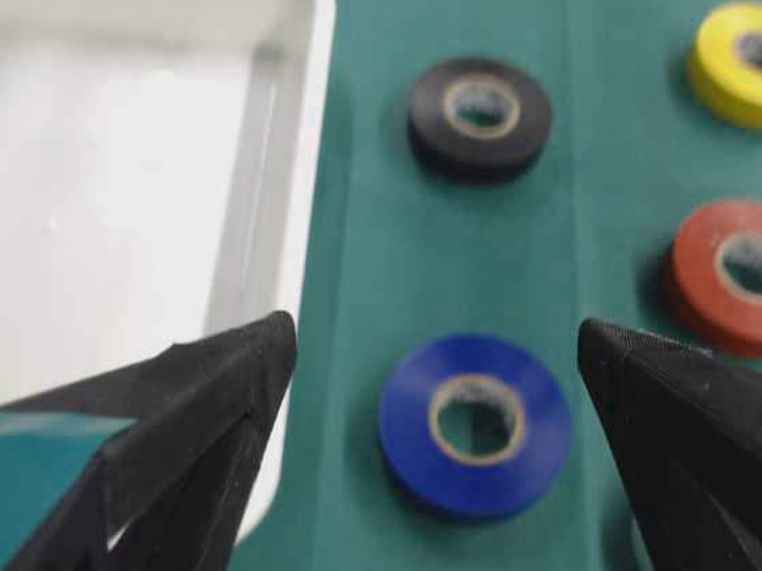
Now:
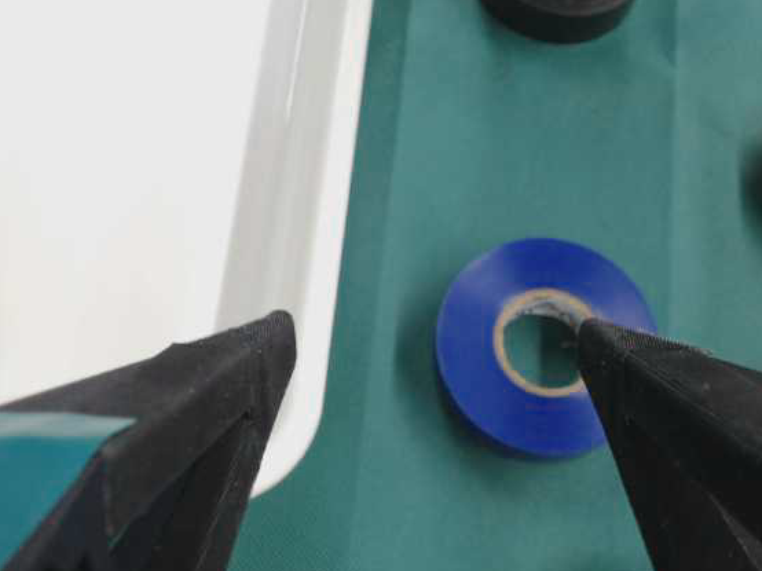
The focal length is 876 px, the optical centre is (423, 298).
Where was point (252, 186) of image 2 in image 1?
[220, 305]
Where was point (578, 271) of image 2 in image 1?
[498, 360]
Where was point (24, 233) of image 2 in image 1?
[25, 349]
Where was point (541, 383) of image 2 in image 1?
[473, 453]
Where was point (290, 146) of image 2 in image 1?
[253, 271]
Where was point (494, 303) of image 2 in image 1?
[428, 388]
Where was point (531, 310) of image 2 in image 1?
[462, 396]
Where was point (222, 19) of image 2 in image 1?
[195, 174]
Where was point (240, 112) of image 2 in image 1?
[210, 245]
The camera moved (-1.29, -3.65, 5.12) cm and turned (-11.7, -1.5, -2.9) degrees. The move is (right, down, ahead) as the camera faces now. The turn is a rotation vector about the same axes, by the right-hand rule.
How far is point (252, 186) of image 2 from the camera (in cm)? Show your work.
Match in image 1: (220, 305)
Lens distortion: small
Without the rotation = (220, 305) rotated by (11.7, 1.5, 2.9) degrees = (245, 114)
Disparity in y = 114 - 186 = -72 px
Pixels from centre = 114 - 298 = -184 px
Depth = (focal length * move down - pixels from centre * move ahead) / disparity = (876 * (-3.65) - (-184) * 5.12) / (-72) = (-3197.4 - (-942.08)) / (-72) = -2255.32 / (-72) = 31.3 cm
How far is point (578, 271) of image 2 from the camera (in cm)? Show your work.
Match in image 1: (498, 360)
Lens distortion: small
Without the rotation = (498, 360) rotated by (11.7, 1.5, 2.9) degrees = (523, 185)
Disparity in y = 185 - 271 = -86 px
Pixels from centre = 185 - 298 = -113 px
Depth = (focal length * move down - pixels from centre * move ahead) / disparity = (876 * (-3.65) - (-113) * 5.12) / (-86) = (-3197.4 - (-578.56)) / (-86) = -2618.84 / (-86) = 30.5 cm
